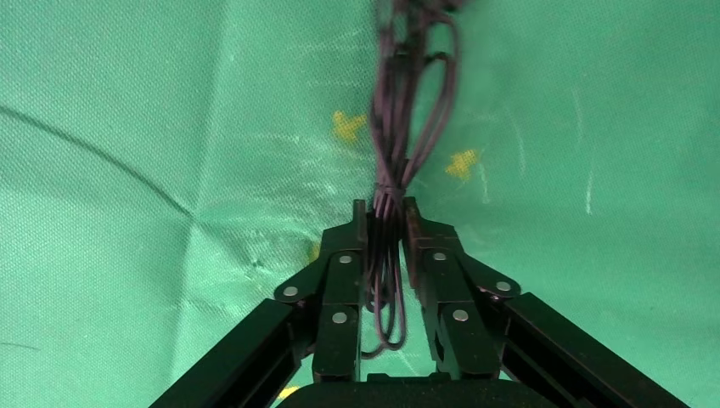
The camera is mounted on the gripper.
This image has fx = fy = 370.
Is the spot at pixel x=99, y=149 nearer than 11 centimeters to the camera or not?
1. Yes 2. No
2
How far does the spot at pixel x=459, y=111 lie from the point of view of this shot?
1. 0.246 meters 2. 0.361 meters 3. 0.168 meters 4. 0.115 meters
3
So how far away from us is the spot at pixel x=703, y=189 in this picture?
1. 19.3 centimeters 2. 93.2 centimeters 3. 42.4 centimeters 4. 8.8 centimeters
1
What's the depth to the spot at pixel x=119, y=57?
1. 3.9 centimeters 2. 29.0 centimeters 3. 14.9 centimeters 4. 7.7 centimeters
3
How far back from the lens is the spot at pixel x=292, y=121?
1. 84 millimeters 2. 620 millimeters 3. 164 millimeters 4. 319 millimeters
3
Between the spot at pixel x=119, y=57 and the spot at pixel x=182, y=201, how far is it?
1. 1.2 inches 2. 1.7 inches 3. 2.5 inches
3
